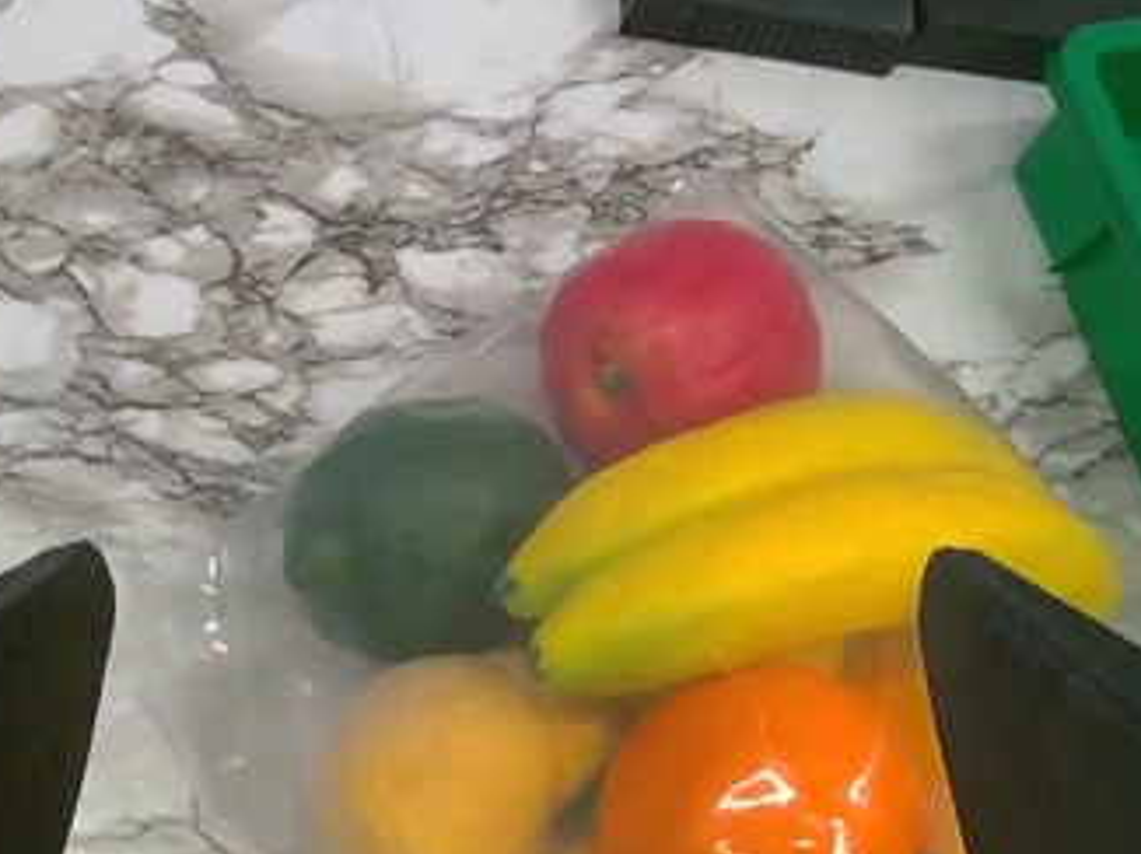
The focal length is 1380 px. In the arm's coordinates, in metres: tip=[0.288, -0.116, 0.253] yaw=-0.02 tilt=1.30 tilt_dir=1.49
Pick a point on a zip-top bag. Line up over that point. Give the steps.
Zip-top bag: at (257, 722)
Spot straight below the gripper: (384, 793)
Offset right in the picture ≈ -0.030 m
Offset up in the picture ≈ 0.028 m
Picture right, in the arm's axes = (cos(yaw), sin(yaw)) = (cos(-0.02), sin(-0.02)) = (1.000, -0.020)
Picture up, in the arm's axes = (-sin(yaw), cos(yaw)) = (0.020, 1.000)
Move = offset right * picture right + offset up * picture up = -0.030 * (1.000, -0.020) + 0.028 * (0.020, 1.000) = (-0.029, 0.029) m
Target = tip + move = (0.288, -0.116) + (-0.029, 0.029) = (0.259, -0.087) m
Distance to move = sqrt((-0.029)^2 + 0.029^2) = 0.041 m
Lined up before the move (within 0.02 m)? 0.041 >= 0.02, so no
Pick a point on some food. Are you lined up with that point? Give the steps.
Food: at (775, 547)
Spot straight below the gripper: (384, 793)
Offset right in the picture ≈ 0.074 m
Offset up in the picture ≈ 0.045 m
Picture right, in the arm's axes = (cos(yaw), sin(yaw)) = (cos(-0.02), sin(-0.02)) = (1.000, -0.020)
Picture up, in the arm's axes = (-sin(yaw), cos(yaw)) = (0.020, 1.000)
Move = offset right * picture right + offset up * picture up = 0.074 * (1.000, -0.020) + 0.045 * (0.020, 1.000) = (0.075, 0.044) m
Target = tip + move = (0.288, -0.116) + (0.075, 0.044) = (0.363, -0.072) m
Distance to move = sqrt(0.075^2 + 0.044^2) = 0.087 m
Lined up (within 0.02 m)? 0.087 >= 0.02, so no
